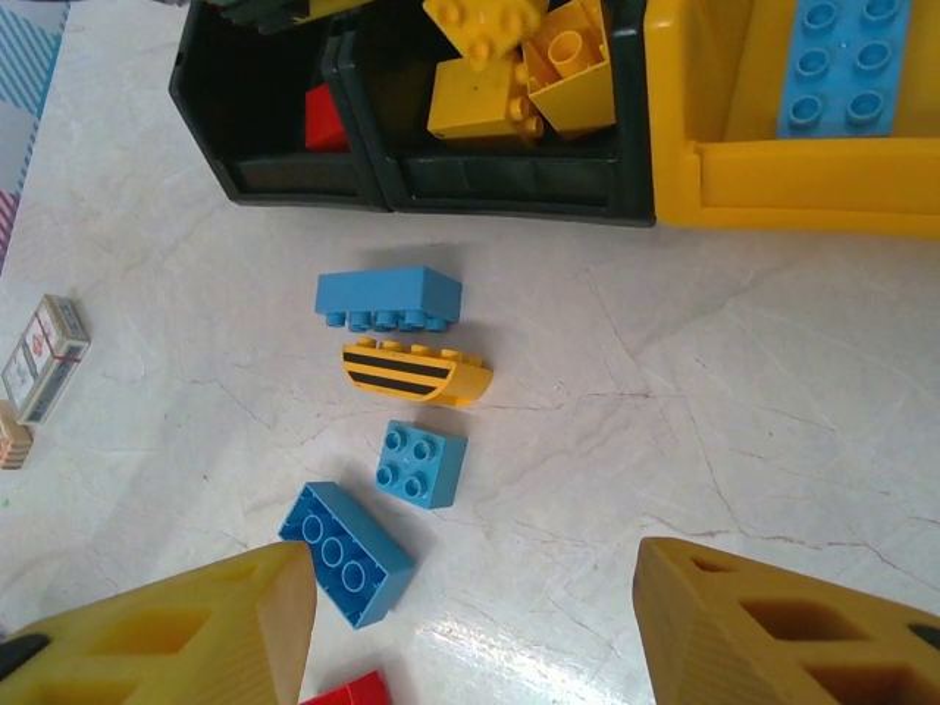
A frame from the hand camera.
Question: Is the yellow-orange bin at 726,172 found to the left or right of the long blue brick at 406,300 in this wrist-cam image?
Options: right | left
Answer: right

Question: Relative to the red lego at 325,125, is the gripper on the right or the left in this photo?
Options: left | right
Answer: right

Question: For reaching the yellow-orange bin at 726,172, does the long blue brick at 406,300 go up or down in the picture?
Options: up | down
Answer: up

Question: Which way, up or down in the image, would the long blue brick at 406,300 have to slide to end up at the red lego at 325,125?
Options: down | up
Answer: up

